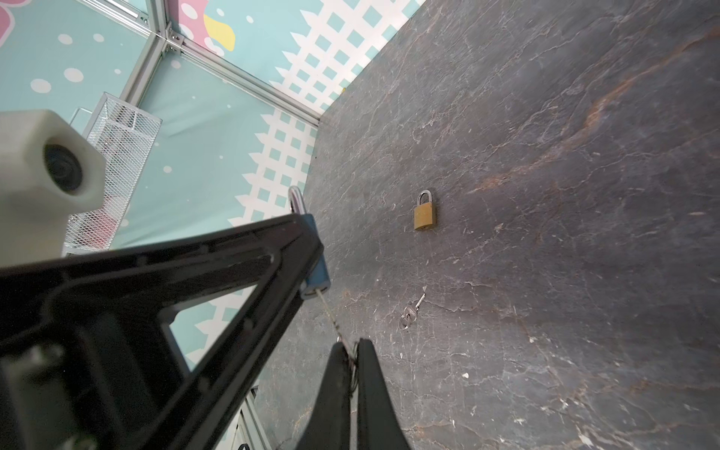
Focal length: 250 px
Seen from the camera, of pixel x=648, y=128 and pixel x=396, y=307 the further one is pixel x=396, y=307.
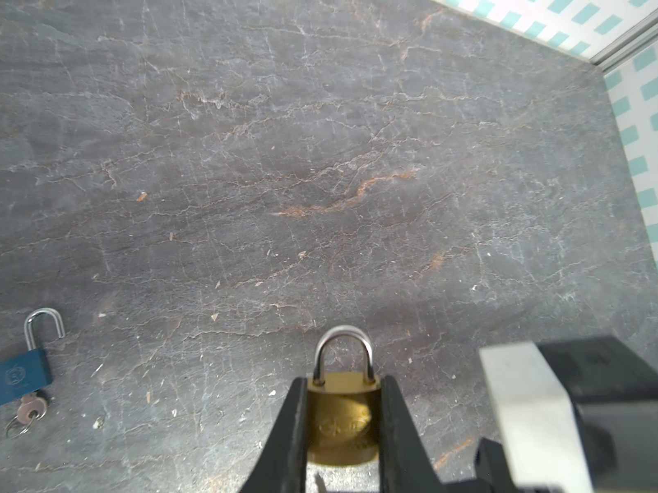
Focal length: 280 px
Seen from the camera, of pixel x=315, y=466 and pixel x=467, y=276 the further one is pixel x=467, y=276.
